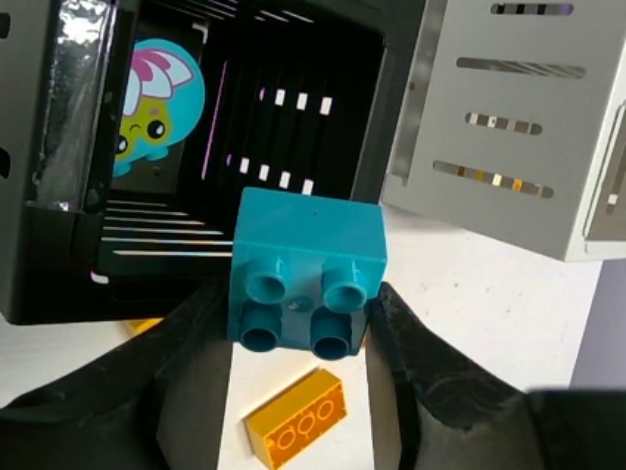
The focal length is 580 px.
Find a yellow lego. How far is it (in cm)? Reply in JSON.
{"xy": [287, 425], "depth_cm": 35.5}
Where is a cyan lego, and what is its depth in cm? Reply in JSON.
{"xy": [310, 255], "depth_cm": 12.3}
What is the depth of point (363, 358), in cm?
41.9
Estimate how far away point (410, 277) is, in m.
0.430
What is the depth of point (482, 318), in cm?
51.9
